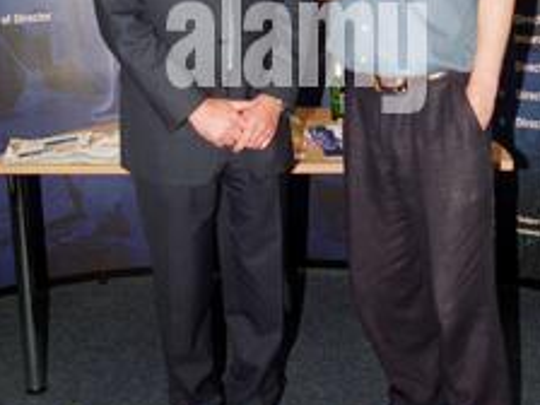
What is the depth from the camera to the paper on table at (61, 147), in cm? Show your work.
Edges: (6, 147), (120, 145)
Actual size across the line of sight ≈ 34.7 cm
Size in pixels = √((120 - 6)² + (147 - 145)²) = 114 px
Focal length ≈ 920 px
Distance = focal length · actual size / size in pixels = 920 · 34.7 / 114 = 280.0 cm
